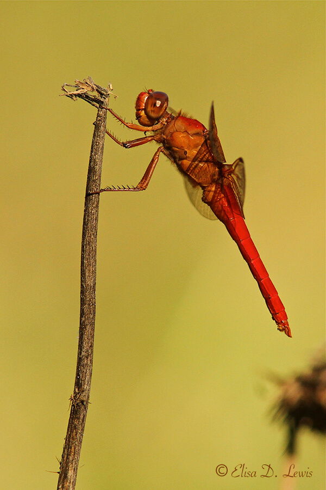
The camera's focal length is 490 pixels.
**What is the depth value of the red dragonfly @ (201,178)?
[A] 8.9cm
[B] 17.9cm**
A

